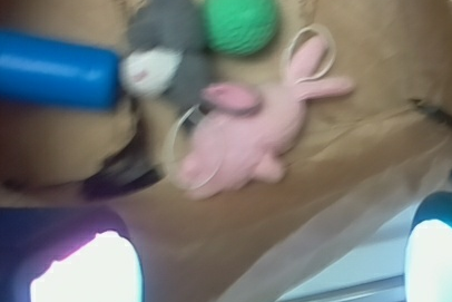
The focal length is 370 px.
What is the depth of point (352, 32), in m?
0.218
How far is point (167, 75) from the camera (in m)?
0.173
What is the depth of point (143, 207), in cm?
19.4
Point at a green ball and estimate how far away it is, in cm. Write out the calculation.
Location: (239, 6)
Edges: (204, 16), (277, 16)
Apparent span = 277 - 204 = 73 px
Actual span: about 3.9 cm
Depth = focal length * actual span / apparent span = 370 * 3.9 / 73 = 19.8 cm
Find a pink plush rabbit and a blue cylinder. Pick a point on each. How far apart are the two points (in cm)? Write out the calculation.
Pink plush rabbit: pixel (255, 123), depth: about 18.9 cm
Blue cylinder: pixel (2, 64), depth: about 17.2 cm
Gap in the image plane: about 12.6 cm
Depth gap = 18.9 - 17.2 = 1.7 cm
Distance = sqrt(gap in the image plane^2 + depth gap^2) = sqrt(12.6^2 + 1.7^2) = 12.7 cm
